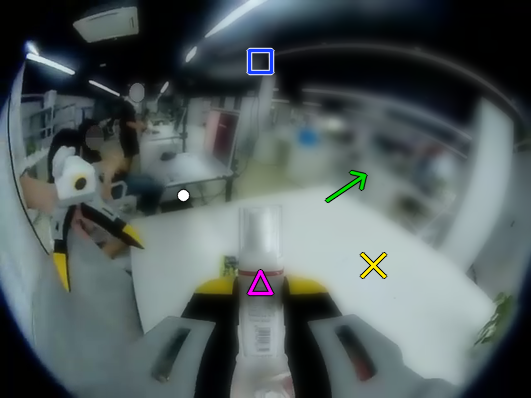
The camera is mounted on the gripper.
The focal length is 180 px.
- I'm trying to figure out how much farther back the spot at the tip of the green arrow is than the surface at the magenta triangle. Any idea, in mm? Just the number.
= 1959
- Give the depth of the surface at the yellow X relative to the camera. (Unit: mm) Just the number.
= 497
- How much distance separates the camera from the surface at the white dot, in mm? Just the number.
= 1814
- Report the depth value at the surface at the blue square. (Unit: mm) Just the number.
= 394
